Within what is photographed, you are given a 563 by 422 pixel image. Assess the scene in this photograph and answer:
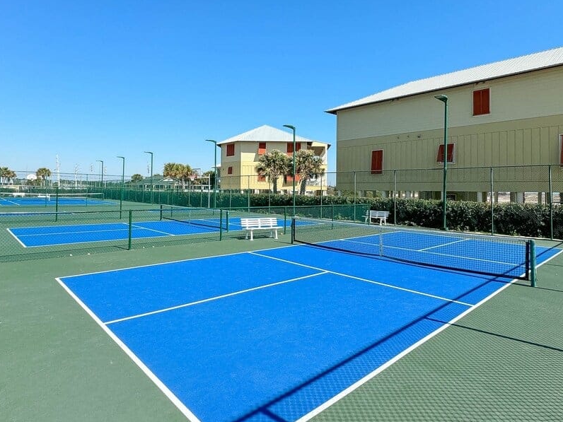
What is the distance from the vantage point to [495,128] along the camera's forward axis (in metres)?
25.8

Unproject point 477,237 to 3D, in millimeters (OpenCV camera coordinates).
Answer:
(8878, 1158, 16343)

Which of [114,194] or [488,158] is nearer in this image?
[488,158]

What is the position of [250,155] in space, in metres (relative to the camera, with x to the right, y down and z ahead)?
(-4.59, -8.58, 54.49)

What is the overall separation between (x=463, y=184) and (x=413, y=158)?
16.5 feet

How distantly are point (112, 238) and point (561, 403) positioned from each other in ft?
52.4

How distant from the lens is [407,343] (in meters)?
5.34

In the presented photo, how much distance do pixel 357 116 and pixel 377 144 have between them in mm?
3880

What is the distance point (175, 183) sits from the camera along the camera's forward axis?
70.6m

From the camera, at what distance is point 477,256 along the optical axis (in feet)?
40.2

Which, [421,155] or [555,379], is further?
[421,155]

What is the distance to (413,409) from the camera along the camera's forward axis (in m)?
3.74

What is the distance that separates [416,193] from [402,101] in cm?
831

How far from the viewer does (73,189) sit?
4349 centimetres

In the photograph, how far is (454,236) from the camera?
17.6 metres

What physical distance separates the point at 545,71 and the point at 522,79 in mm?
1429

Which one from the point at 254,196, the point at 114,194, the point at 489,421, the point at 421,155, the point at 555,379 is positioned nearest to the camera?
the point at 489,421

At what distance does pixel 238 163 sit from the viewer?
55.2 m

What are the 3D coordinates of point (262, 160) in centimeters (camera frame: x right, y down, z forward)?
(-215, -606, 4214)

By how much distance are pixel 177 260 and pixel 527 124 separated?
2502 cm

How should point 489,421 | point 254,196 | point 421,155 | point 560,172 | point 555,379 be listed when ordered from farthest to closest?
point 254,196 > point 421,155 > point 560,172 > point 555,379 > point 489,421

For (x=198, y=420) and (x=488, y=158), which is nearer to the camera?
(x=198, y=420)

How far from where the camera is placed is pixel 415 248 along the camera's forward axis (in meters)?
14.0
